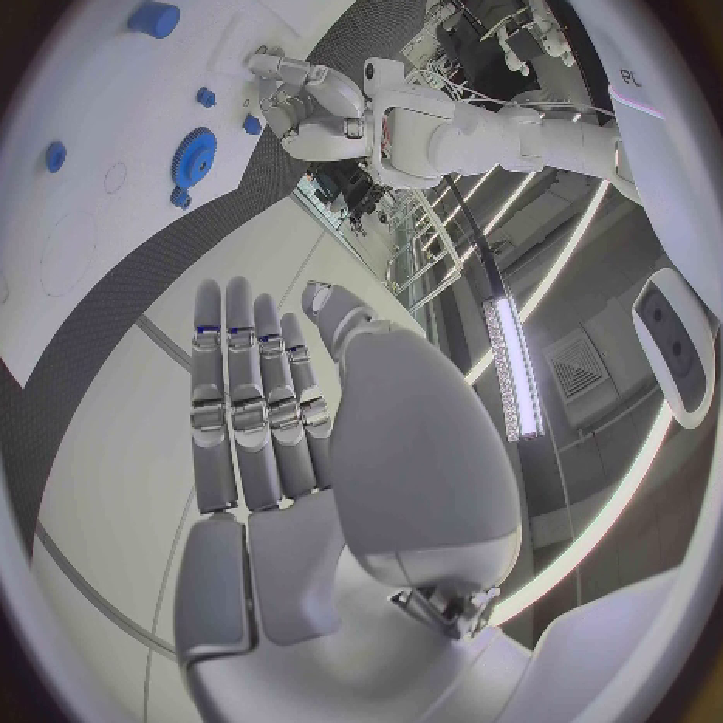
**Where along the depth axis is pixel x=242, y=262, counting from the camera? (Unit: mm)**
1031

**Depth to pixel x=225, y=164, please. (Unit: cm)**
21.0

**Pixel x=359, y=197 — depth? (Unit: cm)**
175.3

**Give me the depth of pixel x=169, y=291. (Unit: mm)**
797

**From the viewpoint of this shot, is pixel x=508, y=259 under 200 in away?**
Yes.

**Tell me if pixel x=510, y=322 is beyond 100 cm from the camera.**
No.

